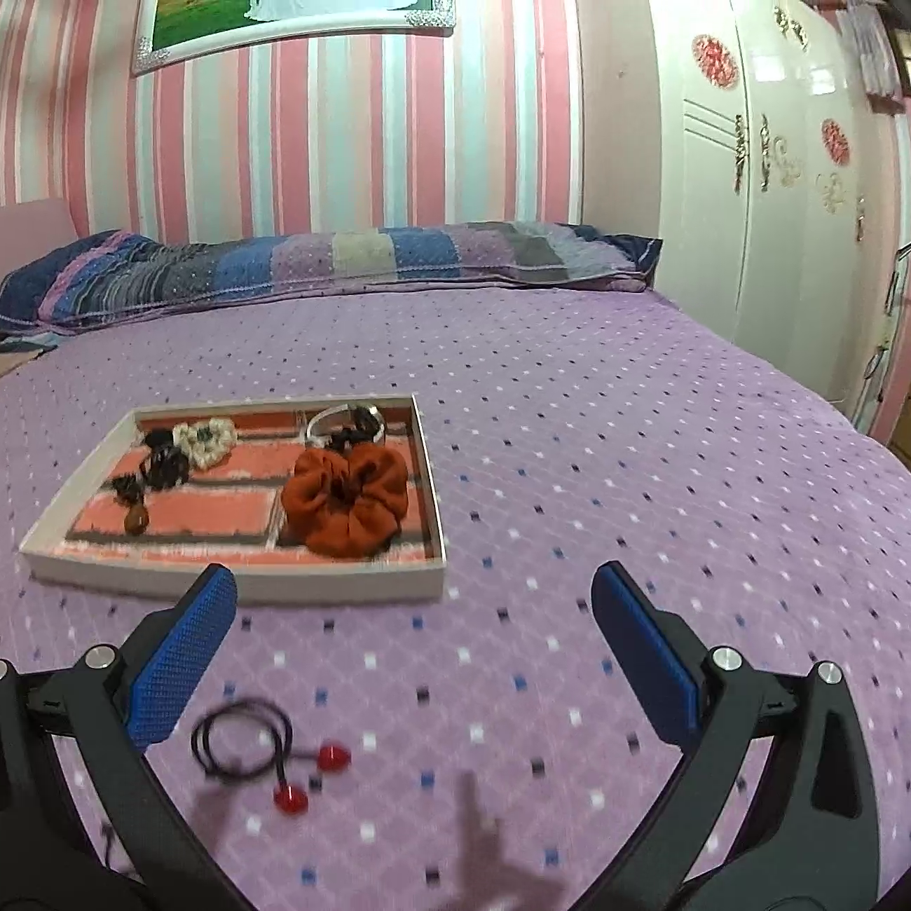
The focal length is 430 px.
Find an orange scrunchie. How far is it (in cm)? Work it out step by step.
Location: (345, 504)
Edge pixels: (282, 502), (408, 499)
Apparent span = sqrt((408 - 282)^2 + (502 - 499)^2) = 126 px
Real span ≈ 8.7 cm
Distance from the camera = focal length * real span / apparent span = 430 * 8.7 / 126 = 29.7 cm
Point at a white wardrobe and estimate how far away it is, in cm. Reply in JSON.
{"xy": [743, 286], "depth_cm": 111.5}
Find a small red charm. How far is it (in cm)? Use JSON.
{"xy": [333, 757], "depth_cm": 16.0}
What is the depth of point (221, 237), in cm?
151.9
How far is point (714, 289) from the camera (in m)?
1.13
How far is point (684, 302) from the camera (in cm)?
115.4
